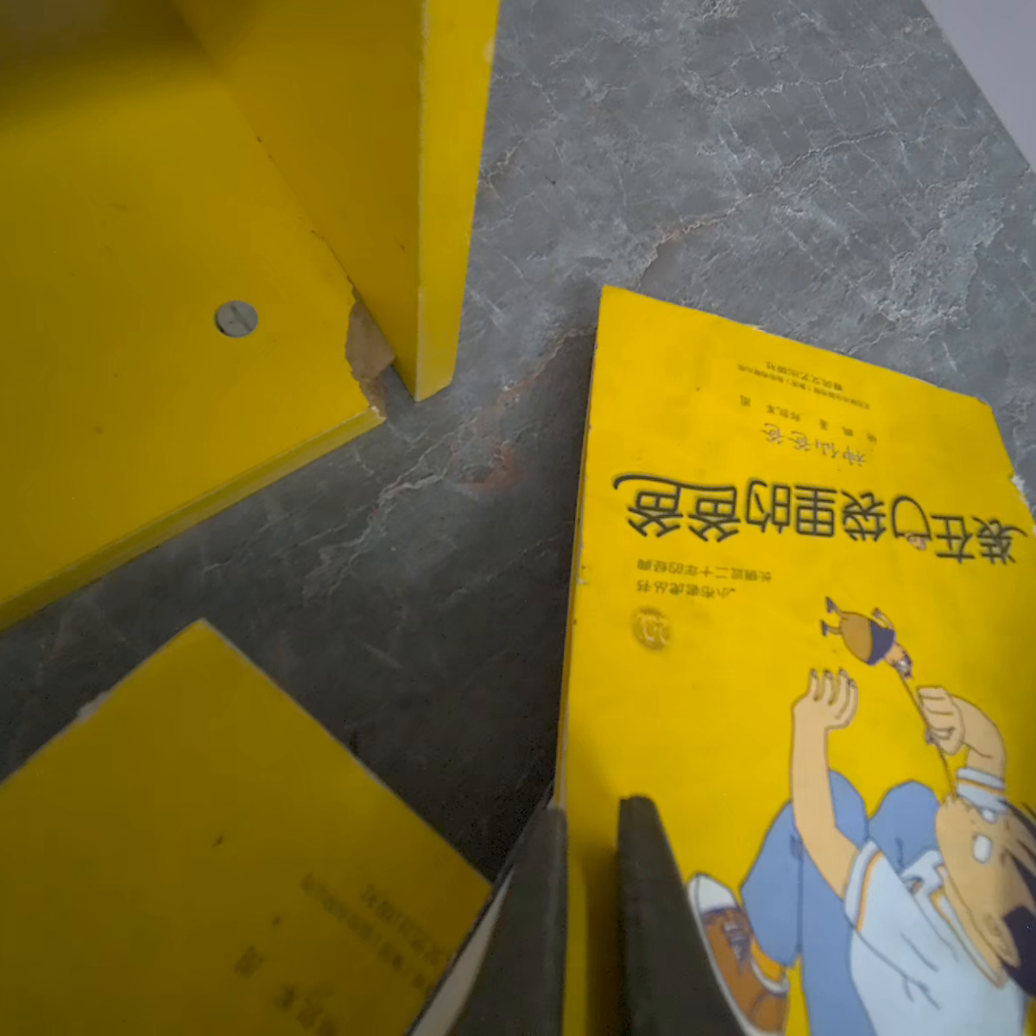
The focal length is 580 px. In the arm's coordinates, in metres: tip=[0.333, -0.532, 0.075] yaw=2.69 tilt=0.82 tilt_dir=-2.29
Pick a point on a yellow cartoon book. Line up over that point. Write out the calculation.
Yellow cartoon book: at (830, 678)
Where the gripper would land: (571, 847)
Offset right in the picture: about 0.063 m
Offset up in the picture: about 0.025 m
Picture right, in the arm's axes = (cos(yaw), sin(yaw)) = (cos(2.69), sin(2.69)) = (-0.900, 0.436)
Picture up, in the arm's axes = (-sin(yaw), cos(yaw)) = (-0.436, -0.900)
Move = offset right * picture right + offset up * picture up = 0.063 * (-0.900, 0.436) + 0.025 * (-0.436, -0.900) = (-0.068, 0.005) m
Target = tip + move = (0.333, -0.532) + (-0.068, 0.005) = (0.265, -0.527) m
Distance to move = sqrt((-0.068)^2 + 0.005^2) = 0.068 m
Already lined up (within 0.02 m)? 0.068 >= 0.02, so no
